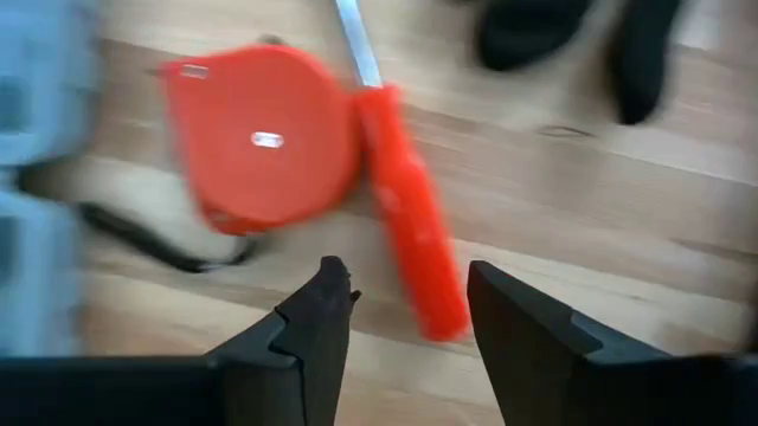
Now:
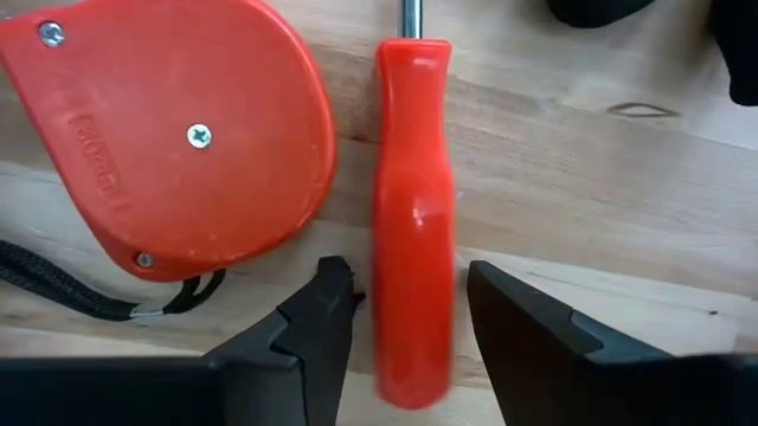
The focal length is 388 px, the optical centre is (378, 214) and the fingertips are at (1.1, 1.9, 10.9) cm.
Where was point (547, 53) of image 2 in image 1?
[485, 90]
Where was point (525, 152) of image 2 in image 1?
[478, 163]
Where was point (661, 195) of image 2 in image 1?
[586, 199]
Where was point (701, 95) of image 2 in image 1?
[607, 121]
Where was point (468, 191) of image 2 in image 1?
[442, 192]
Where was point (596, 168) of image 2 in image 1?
[531, 173]
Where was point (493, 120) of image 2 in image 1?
[452, 139]
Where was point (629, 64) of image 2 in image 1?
[548, 98]
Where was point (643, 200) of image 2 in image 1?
[571, 200]
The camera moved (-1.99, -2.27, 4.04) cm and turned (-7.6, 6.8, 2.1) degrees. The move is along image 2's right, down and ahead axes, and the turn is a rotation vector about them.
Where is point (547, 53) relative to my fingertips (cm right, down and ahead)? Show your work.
Match in image 1: (485, 90)
Lens distortion: small
Corrected for the turn = (485, 90) rotated by (7.6, -6.8, -2.1) degrees = (435, 31)
Parallax in x = 435 − 547 = -112 px
Pixels from centre = 435 − 378 = 57 px
Depth = (focal length × move right − pixels from centre × move ahead) ÷ parallax = (388 × (-1.99) − 57 × 4.04) ÷ (-112) = (-772.12 − 230.28) ÷ (-112) = -1002.4 ÷ (-112) = 8.9 cm
Right of the camera = (x − centre x) × depth ÷ focal length = (547 − 378) × 8.9 ÷ 388 = 3.9 cm
Down from the camera = (y − centre y) × depth ÷ focal length = (53 − 214) × 8.9 ÷ 388 = -3.7 cm
Offset = (right, down, depth) − fingertips = (3.9, -3.7, 8.9) − (1.1, 1.9, 10.9) = (2.8, -5.6, -2.0) cm
Between the fingers? no
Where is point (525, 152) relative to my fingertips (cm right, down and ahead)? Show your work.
Match in image 1: (478, 163)
Lens distortion: small
Corrected for the turn = (478, 163) rotated by (7.6, -6.8, -2.1) degrees = (429, 108)
Parallax in x = 429 − 525 = -96 px
Pixels from centre = 429 − 378 = 51 px
Depth = (focal length × move right − pixels from centre × move ahead) ÷ parallax = (388 × (-1.99) − 51 × 4.04) ÷ (-96) = (-772.12 − 206.04) ÷ (-96) = -978.16 ÷ (-96) = 10.2 cm
Right of the camera = (x − centre x) × depth ÷ focal length = (525 − 378) × 10.2 ÷ 388 = 3.9 cm
Down from the camera = (y − centre y) × depth ÷ focal length = (152 − 214) × 10.2 ÷ 388 = -1.6 cm
Offset = (right, down, depth) − fingertips = (3.9, -1.6, 10.2) − (1.1, 1.9, 10.9) = (2.8, -3.5, -0.7) cm
Between the fingers? no
